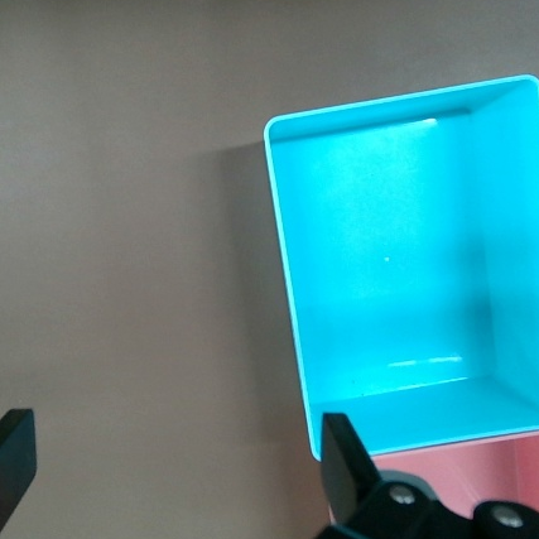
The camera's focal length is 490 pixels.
Q: in the gripper's frame, how should the end effector translate to align with the blue bin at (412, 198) (cm)? Tell me briefly.
Shift 22.6 cm right and 6.8 cm up.
remaining fingertip advance to the blue bin (cm)? Tell me briefly.
I'd say 36.9 cm.
